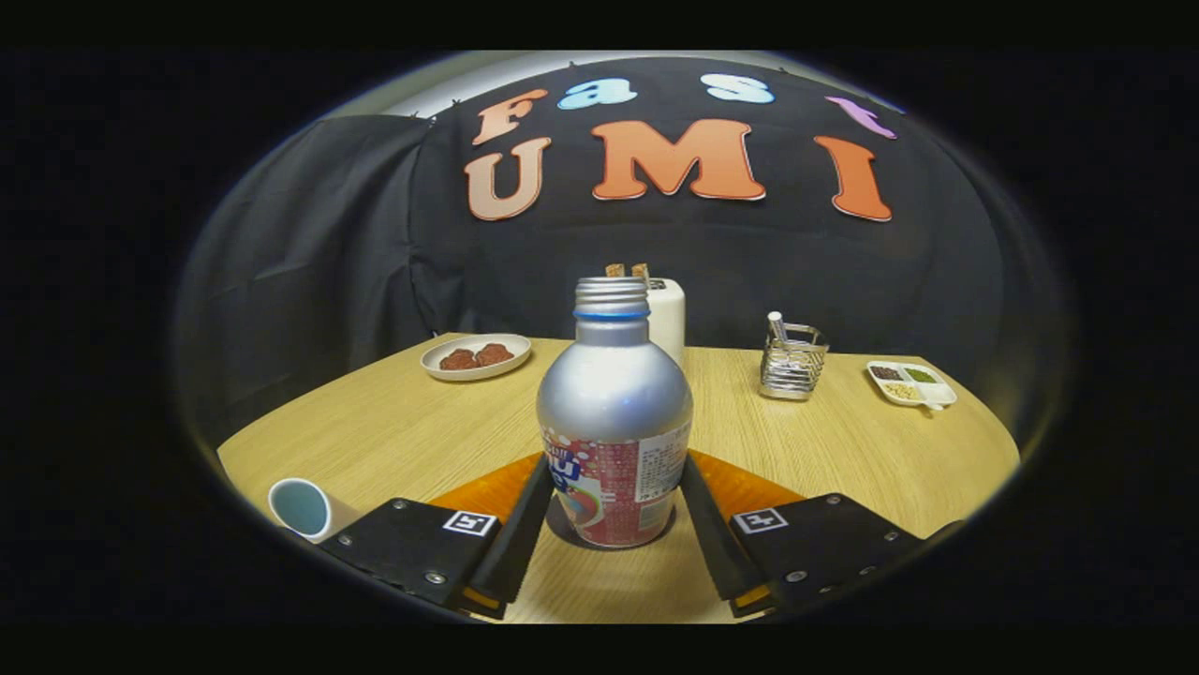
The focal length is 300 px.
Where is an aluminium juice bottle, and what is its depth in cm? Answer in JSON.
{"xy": [614, 422], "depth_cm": 10.2}
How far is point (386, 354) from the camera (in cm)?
79.7
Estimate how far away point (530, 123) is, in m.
0.558
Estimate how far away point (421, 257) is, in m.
0.771
